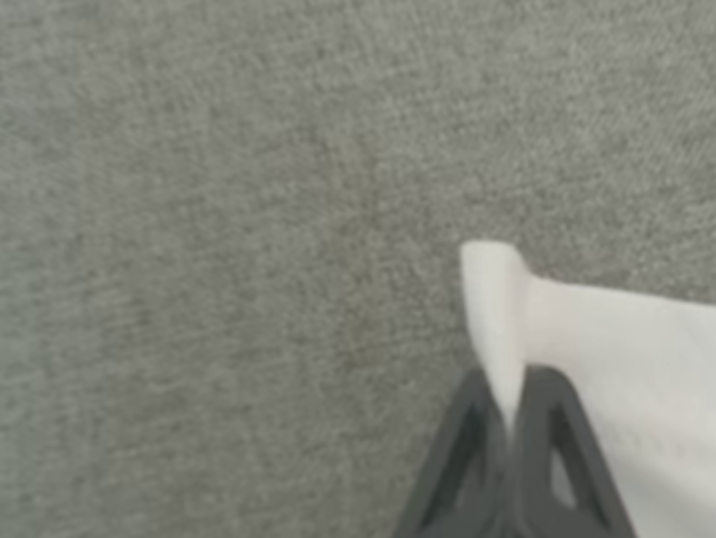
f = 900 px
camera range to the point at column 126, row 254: 95 mm.
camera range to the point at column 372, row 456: 86 mm.
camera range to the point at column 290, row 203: 96 mm.
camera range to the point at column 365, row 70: 101 mm.
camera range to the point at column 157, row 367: 90 mm.
